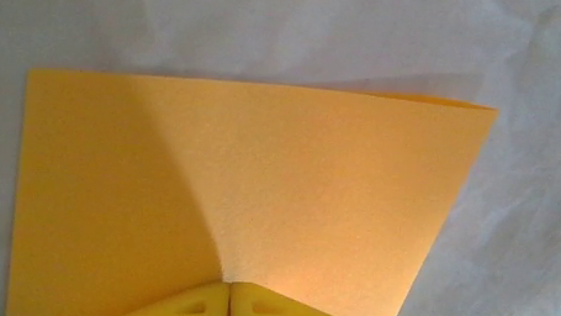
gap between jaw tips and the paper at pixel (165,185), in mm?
35
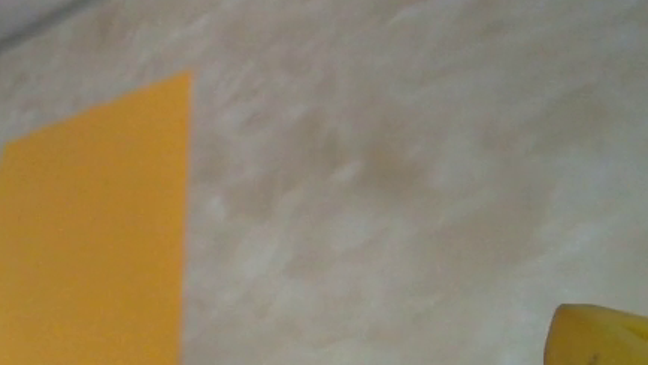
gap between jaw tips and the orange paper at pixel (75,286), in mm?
305
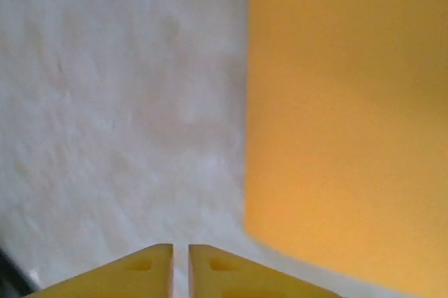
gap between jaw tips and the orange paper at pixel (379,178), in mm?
83
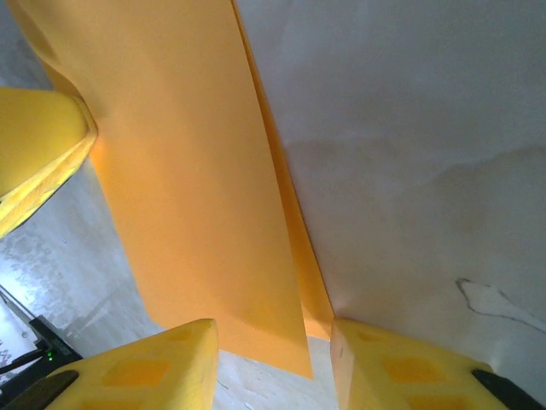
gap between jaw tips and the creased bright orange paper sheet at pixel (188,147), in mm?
58
